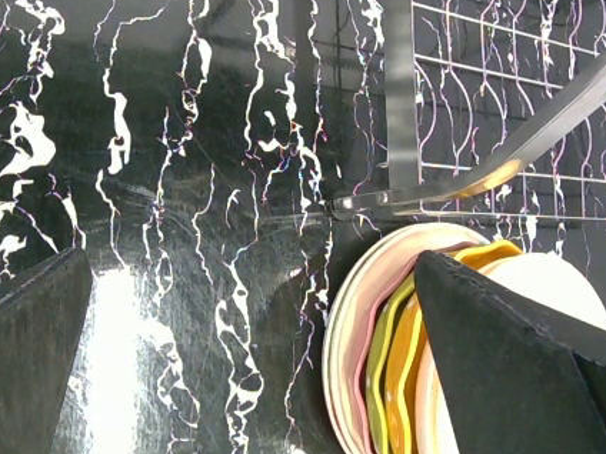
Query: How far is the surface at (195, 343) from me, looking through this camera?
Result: Roughly 0.366m.
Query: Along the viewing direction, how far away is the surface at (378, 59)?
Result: About 0.457m.
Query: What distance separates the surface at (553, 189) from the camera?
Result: Looks like 0.563m.
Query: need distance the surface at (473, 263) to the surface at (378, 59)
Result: Roughly 0.186m in a straight line.
